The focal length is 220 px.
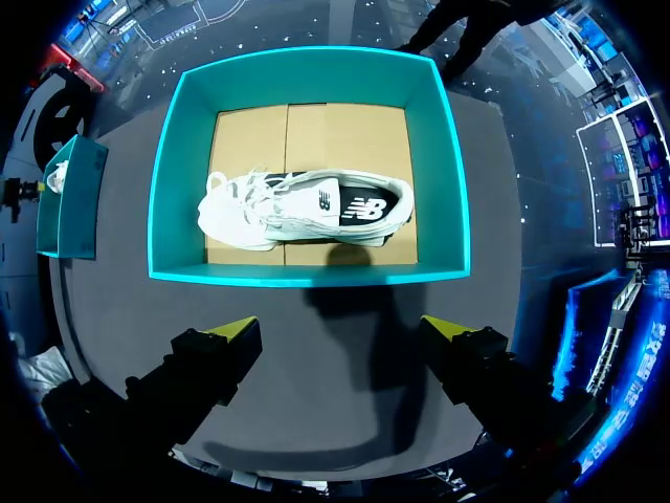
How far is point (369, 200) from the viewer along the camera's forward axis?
11.53 inches

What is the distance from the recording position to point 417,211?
34.2 cm

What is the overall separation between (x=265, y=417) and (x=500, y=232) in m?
0.608

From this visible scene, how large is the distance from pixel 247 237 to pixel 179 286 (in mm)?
208

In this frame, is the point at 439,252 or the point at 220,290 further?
the point at 220,290

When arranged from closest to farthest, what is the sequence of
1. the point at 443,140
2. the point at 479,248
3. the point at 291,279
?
the point at 291,279 < the point at 443,140 < the point at 479,248

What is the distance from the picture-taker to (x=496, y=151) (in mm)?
371

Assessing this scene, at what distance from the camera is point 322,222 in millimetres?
238

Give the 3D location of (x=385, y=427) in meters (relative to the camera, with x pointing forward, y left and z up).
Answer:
(0.338, -0.096, -0.388)

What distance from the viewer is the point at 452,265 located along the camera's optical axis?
0.781 ft

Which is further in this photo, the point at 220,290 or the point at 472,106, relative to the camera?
the point at 472,106

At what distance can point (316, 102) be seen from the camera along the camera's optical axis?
1.105ft

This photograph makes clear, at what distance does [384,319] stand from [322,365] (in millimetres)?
132

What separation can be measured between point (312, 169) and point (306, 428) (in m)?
0.494

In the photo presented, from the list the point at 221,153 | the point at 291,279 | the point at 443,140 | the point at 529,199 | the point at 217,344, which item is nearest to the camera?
the point at 217,344

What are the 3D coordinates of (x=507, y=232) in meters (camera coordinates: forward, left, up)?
(0.366, -0.347, 0.020)

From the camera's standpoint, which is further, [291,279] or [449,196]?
[449,196]

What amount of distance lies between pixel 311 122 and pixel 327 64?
11.3 cm

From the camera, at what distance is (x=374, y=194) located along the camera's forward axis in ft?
0.956

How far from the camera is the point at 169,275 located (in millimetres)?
191

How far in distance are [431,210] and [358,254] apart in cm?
12.8

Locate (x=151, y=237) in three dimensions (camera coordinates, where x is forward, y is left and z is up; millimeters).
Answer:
(191, 222, 5)

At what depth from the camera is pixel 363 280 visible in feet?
0.666
